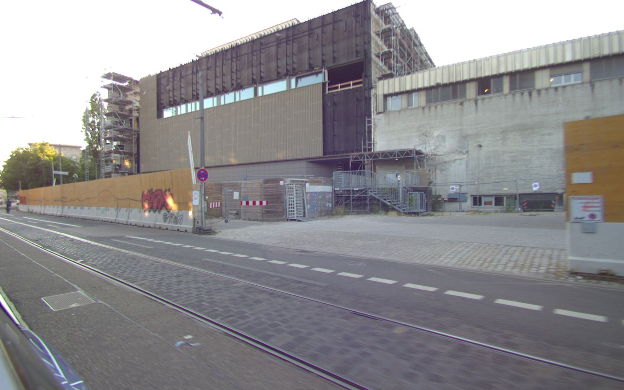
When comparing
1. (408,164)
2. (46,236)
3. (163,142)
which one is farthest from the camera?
(163,142)

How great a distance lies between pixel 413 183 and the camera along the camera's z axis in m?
25.1

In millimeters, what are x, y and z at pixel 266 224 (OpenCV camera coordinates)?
(-2283, 1655, 18324)

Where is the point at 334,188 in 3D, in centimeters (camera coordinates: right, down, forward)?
(192, -35, 2276)

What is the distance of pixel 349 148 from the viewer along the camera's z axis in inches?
1233

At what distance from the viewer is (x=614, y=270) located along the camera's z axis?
607cm

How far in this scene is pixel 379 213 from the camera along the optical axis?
68.4 feet

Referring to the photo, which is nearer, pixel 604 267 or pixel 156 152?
pixel 604 267

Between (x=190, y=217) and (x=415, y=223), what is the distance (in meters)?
11.0

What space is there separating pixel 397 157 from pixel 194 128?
27592mm

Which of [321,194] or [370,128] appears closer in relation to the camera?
[321,194]

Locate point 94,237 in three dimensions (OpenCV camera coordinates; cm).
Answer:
(-896, 177, 1366)

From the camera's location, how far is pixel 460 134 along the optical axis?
26116 mm

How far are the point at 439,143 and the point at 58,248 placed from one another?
25838 mm

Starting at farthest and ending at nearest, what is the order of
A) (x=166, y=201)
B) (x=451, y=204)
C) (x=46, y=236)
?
(x=451, y=204) → (x=166, y=201) → (x=46, y=236)

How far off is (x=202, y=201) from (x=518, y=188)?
73.6ft

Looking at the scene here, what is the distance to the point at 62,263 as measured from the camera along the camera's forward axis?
7.86 m

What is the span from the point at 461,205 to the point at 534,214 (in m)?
8.35

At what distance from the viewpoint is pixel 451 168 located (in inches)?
1042

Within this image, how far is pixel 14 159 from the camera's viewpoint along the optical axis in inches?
2624

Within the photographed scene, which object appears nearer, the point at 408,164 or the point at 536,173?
the point at 536,173

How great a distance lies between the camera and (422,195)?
840 inches

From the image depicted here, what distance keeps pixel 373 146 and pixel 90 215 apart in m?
24.3
